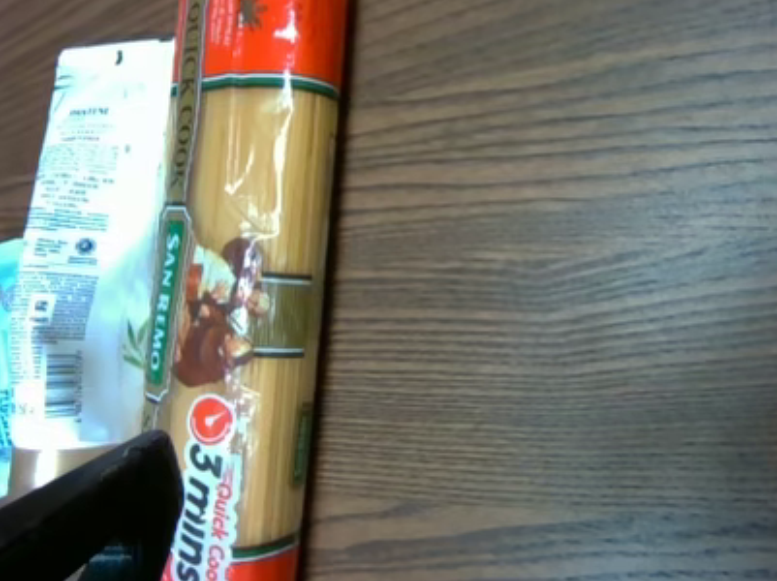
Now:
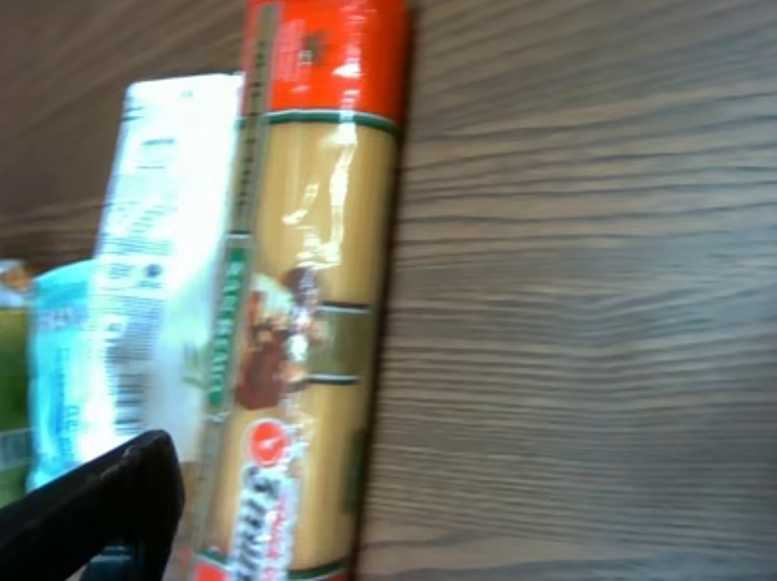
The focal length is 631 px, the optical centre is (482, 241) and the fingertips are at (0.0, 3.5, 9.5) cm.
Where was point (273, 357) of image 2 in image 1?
[214, 332]
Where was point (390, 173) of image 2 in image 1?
[332, 140]
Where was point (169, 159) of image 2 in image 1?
[102, 129]
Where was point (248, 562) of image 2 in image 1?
[192, 542]
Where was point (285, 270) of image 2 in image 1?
[224, 241]
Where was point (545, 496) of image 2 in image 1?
[496, 463]
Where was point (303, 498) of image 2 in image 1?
[247, 475]
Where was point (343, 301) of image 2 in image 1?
[286, 272]
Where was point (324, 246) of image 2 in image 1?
[265, 216]
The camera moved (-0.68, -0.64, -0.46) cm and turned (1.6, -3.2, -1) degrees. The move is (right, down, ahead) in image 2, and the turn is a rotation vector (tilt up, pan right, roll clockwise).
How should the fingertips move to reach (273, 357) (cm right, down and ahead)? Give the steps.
In image 1: (214, 332)
Lens distortion: small
With the camera's turn undone = (214, 332) rotated by (-1.6, 3.2, 1) degrees = (252, 344)
Parallax in x = 252 - 273 = -21 px
Pixels from centre = 252 - 482 = -230 px
Depth = (focal length * move right - pixels from centre * move ahead) / parallax = (631 * (-0.68) - (-230) * (-0.46)) / (-21) = (-429.08 - 105.8) / (-21) = -534.88 / (-21) = 25.5 cm
Right of the camera = (x - centre x) * depth / focal length = (273 - 482) * 25.5 / 631 = -8.4 cm
Down from the camera = (y - centre y) * depth / focal length = (357 - 241) * 25.5 / 631 = 4.7 cm
From the fingertips = (right, down, depth) - fingertips = (-8.4, 4.7, 25.5) - (0.0, 3.5, 9.5) = (-8.4, 1.2, 16.0) cm
Is that point where the fingertips would close? no
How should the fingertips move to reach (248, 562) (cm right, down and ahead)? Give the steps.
In image 1: (192, 542)
Lens distortion: small
With the camera's turn undone = (192, 542) rotated by (-1.6, 3.2, 1) degrees = (225, 552)
Parallax in x = 225 - 248 = -23 px
Pixels from centre = 225 - 482 = -257 px
Depth = (focal length * move right - pixels from centre * move ahead) / parallax = (631 * (-0.68) - (-257) * (-0.46)) / (-23) = (-429.08 - 118.22) / (-23) = -547.3 / (-23) = 23.8 cm
Right of the camera ≈ -8.9 cm
Down from the camera ≈ 12.3 cm
From the fingertips = (right, down, depth) - fingertips = (-8.9, 12.3, 23.8) - (0.0, 3.5, 9.5) = (-8.9, 8.8, 14.3) cm
Is that point where the fingertips would close? no
